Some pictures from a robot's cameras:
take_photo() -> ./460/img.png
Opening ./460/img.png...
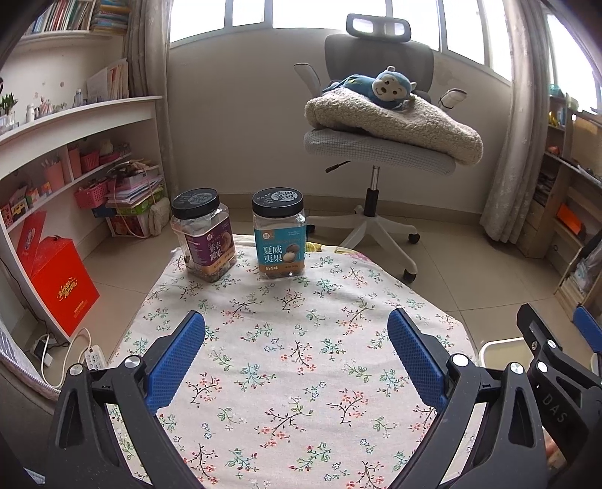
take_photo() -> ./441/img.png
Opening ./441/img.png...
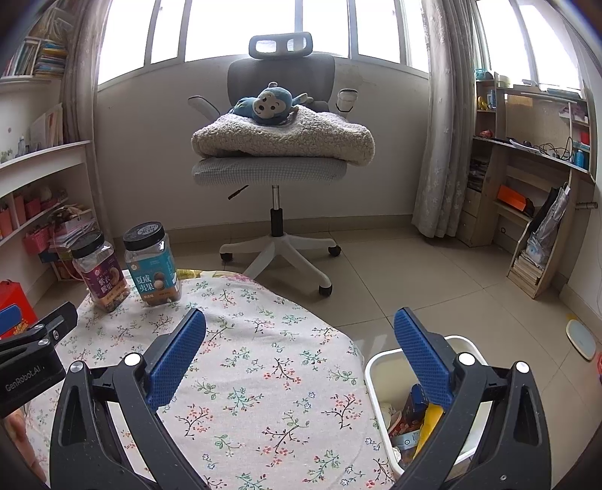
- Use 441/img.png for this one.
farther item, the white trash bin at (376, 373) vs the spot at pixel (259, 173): the spot at pixel (259, 173)
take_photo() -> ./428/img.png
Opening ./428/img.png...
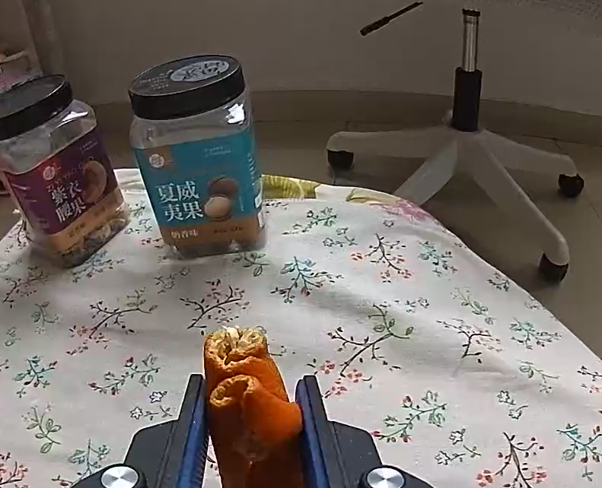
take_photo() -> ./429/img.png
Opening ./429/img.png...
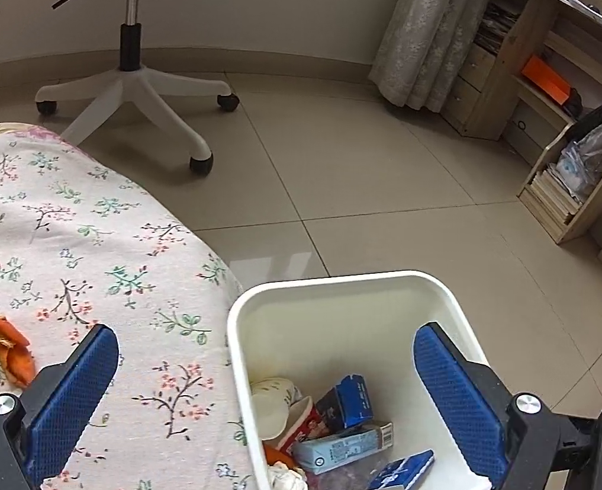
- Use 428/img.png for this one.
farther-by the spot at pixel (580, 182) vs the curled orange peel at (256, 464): 32.1 inches
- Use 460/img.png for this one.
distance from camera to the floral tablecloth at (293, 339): 13.7 inches
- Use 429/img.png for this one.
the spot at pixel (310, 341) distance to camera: 14.2 inches
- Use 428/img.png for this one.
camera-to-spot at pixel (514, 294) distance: 16.1 inches
